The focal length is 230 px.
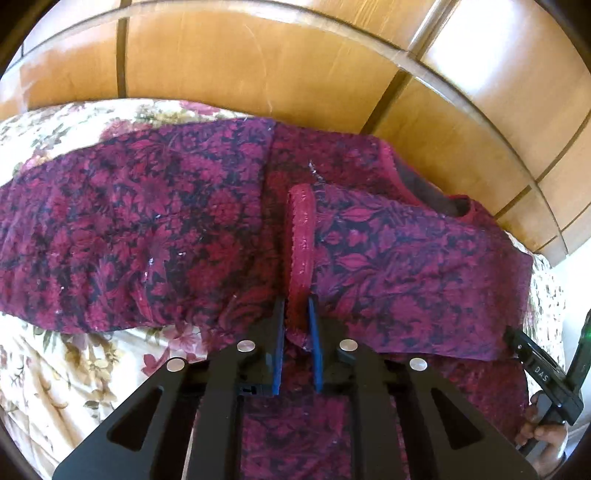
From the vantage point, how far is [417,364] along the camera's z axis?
63 millimetres

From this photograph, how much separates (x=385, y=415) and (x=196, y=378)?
0.204 ft

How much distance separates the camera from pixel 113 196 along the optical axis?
0.108 meters

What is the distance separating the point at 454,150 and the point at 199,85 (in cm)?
40.5

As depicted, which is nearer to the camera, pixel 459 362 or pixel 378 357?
pixel 378 357

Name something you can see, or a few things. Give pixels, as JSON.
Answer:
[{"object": "flowered bedsheet", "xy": [55, 369]}, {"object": "red scalloped trim band", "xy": [302, 229]}]

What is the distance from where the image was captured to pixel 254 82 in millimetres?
240

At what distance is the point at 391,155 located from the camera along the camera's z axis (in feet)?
0.681

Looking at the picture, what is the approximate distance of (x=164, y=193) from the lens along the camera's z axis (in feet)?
0.398

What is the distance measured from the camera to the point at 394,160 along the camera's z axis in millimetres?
209

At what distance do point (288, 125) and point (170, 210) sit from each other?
0.432ft

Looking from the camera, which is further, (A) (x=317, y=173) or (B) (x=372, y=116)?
(B) (x=372, y=116)

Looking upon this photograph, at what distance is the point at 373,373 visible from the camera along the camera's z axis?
0.203 feet

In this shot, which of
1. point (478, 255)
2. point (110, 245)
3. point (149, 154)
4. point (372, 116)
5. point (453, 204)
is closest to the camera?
point (110, 245)

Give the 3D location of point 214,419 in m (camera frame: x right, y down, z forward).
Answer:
(-0.021, 0.045, 0.045)

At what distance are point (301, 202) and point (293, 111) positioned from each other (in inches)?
9.10

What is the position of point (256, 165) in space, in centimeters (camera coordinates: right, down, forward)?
(-2.7, -5.8, 15.1)

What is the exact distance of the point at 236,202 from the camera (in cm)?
13.5
